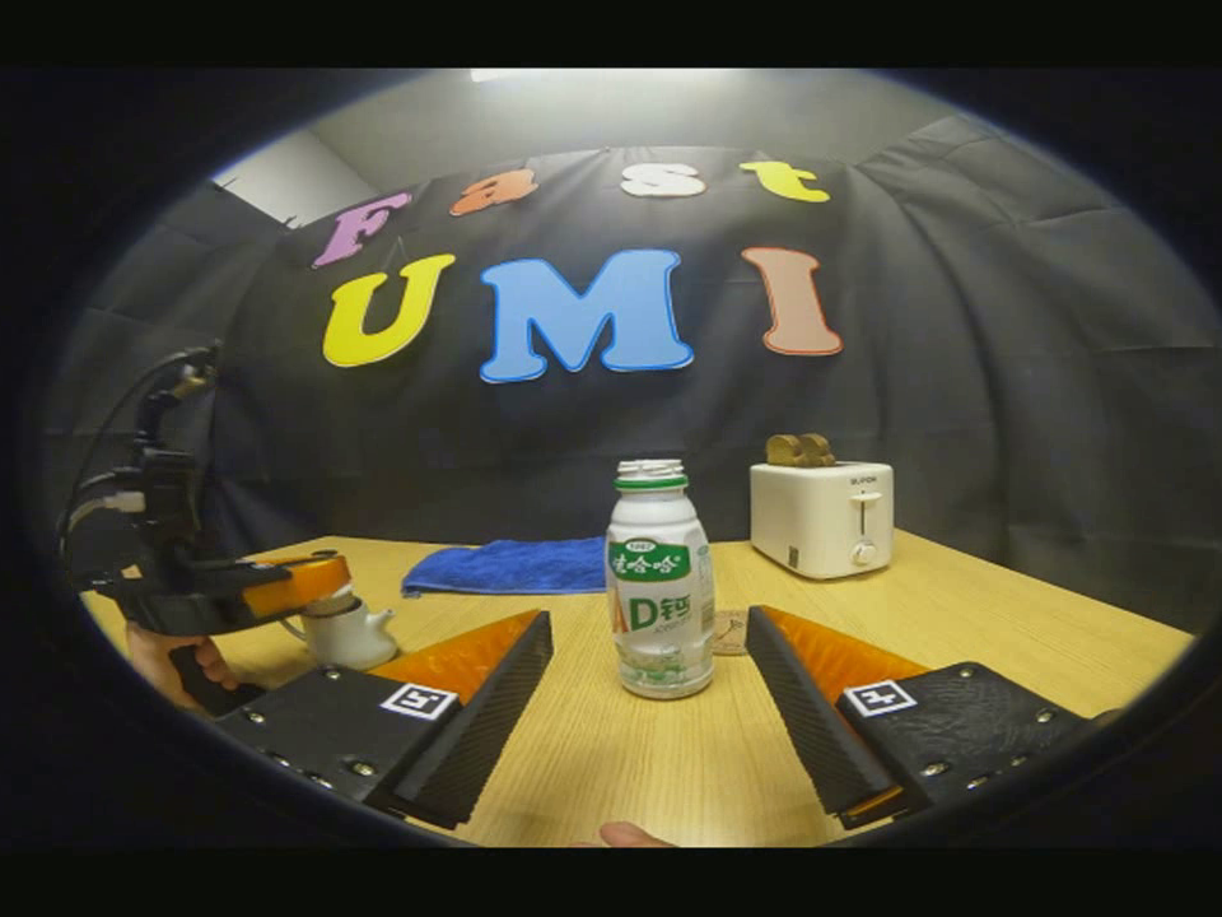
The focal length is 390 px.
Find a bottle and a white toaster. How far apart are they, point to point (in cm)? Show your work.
Bottle: at (658, 558), depth ≈ 19.5 cm
White toaster: at (822, 507), depth ≈ 39.0 cm
Difference across the image ≈ 20.6 cm
Depth difference = 39.0 - 19.5 = 19.5 cm
Total distance = sqrt(difference across the image^2 + depth difference^2) = sqrt(20.6^2 + 19.5^2) = 28.4 cm
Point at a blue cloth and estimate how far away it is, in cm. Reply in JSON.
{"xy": [505, 568], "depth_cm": 46.4}
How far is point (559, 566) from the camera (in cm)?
46.1
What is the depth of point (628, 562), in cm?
20.0
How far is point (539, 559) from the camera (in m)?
0.48
